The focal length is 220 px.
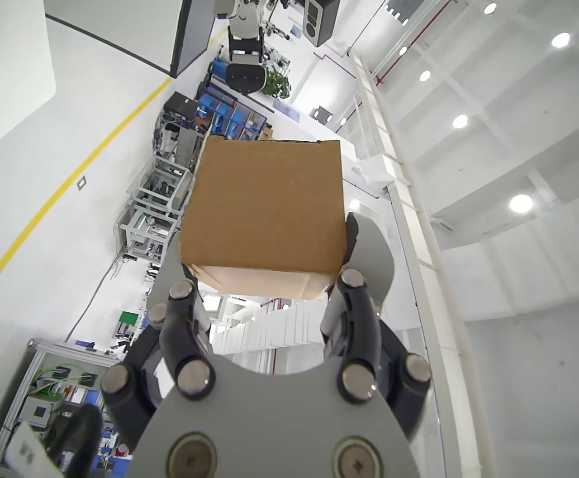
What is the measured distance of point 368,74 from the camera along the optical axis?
6294 millimetres

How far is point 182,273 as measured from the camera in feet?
0.309

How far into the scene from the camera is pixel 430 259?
356.0 cm

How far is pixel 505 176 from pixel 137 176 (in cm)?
577.0

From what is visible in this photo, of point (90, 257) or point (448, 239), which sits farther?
point (448, 239)

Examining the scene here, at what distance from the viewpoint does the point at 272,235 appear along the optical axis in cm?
10.3

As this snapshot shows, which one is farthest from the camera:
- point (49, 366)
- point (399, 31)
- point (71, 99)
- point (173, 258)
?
point (399, 31)

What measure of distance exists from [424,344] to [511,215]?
250.1 centimetres

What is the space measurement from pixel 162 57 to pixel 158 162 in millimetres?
3686

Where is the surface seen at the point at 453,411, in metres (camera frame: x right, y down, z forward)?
(2.233, 2.256, 2.517)

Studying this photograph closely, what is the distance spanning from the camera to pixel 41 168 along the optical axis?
1.466 metres

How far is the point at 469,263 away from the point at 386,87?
18.484 ft

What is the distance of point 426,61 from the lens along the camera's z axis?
192.30 inches

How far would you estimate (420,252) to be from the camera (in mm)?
3504

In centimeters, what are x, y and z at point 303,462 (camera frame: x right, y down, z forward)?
(0.6, 5.0, 4.5)

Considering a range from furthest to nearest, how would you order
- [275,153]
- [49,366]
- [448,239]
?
[448,239] → [49,366] → [275,153]

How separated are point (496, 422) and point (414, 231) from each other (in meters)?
2.939

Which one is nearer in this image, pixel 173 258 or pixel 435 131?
pixel 173 258

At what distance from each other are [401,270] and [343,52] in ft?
20.595

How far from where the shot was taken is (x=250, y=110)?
15.348ft

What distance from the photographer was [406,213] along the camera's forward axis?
3835mm

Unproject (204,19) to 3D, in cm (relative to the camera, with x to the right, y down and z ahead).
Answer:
(-28.3, -83.2, 79.7)

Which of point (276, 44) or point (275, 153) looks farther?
point (276, 44)
